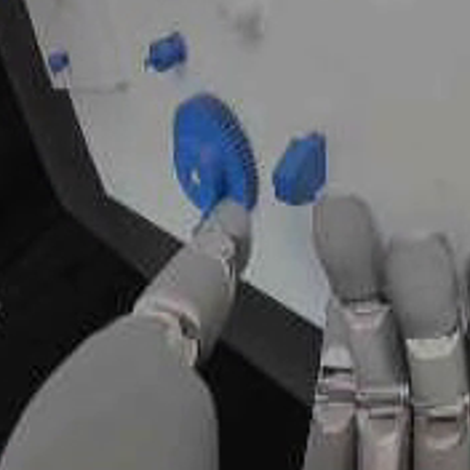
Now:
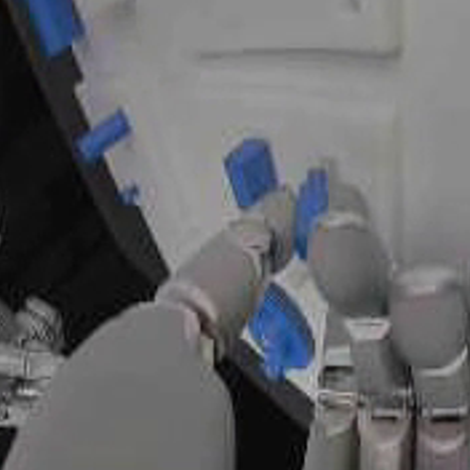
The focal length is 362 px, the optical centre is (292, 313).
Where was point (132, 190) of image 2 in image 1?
[61, 61]
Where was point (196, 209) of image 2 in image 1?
[126, 50]
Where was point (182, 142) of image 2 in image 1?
out of view
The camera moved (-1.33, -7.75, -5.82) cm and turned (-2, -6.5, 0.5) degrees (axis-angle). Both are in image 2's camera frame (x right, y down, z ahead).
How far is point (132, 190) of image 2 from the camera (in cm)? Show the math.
In image 1: (61, 61)
Lens distortion: too large to triangulate
Depth ≈ 29.3 cm
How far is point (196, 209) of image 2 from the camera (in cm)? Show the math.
In image 1: (126, 50)
Lens distortion: too large to triangulate
Depth ≈ 25.5 cm
